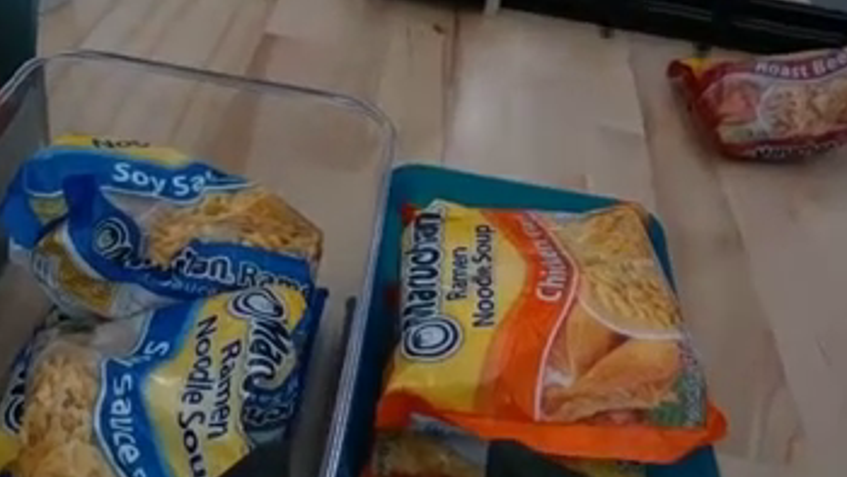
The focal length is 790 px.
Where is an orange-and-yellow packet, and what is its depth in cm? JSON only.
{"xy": [543, 359], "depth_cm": 27.8}
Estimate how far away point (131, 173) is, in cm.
30.0
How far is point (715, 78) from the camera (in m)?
0.541
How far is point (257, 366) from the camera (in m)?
0.233
